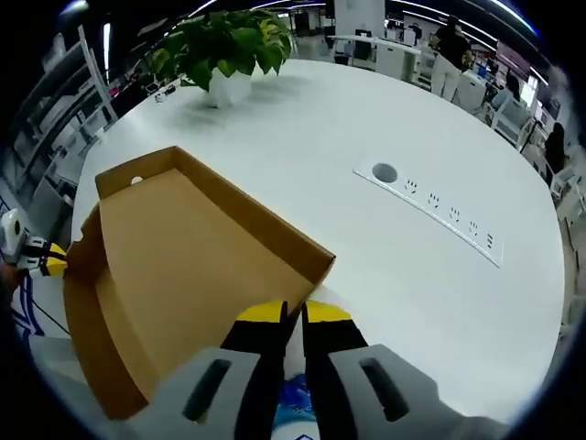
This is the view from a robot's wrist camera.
What's the range from the camera to point 264,241? Measure in m. Tell me briefly.
=> In camera coordinates, point 264,241 has a depth of 0.193 m.
Can you tell how far point 419,218 is from the camera? Measure in m. Use a full sentence.
=> In this image, the depth of point 419,218 is roughly 0.219 m.
Need depth of the socket strip at 431,206 from the camera. Measure in m. Use a full sentence.
=> The camera's distance to the socket strip at 431,206 comes out to 0.226 m.
